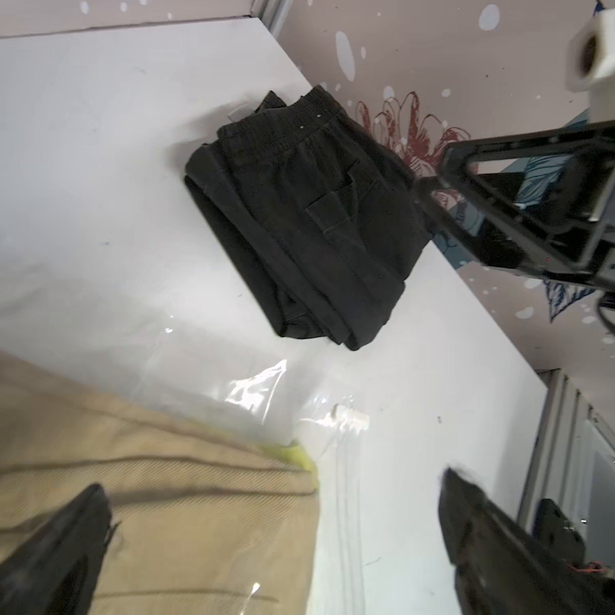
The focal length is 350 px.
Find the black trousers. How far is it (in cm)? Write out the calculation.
Position in the image: (321, 227)
Edges: (256, 111), (386, 320)
Span in pixels = sqrt((386 - 256)^2 + (320 - 111)^2) = 246 px
Real span ≈ 23.9 cm
Distance = focal length * real span / span in pixels = 350 * 23.9 / 246 = 34.0 cm
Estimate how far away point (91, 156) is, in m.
0.32
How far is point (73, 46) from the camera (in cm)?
36.3
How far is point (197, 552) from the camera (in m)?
0.18
